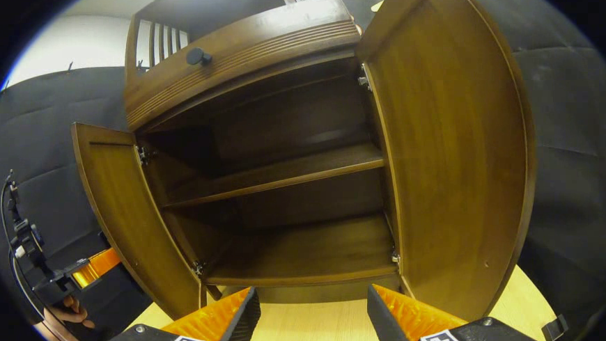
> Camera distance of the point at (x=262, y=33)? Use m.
Roughly 0.165 metres from the viewpoint.
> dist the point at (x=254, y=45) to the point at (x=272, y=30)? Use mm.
Best guess: 22 millimetres.
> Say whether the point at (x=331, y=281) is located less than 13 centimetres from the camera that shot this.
No
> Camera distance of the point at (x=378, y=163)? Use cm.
17.1 centimetres, roughly.
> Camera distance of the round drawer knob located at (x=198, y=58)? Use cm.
It's roughly 16.7 centimetres from the lens.
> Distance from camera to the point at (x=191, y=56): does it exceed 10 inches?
No
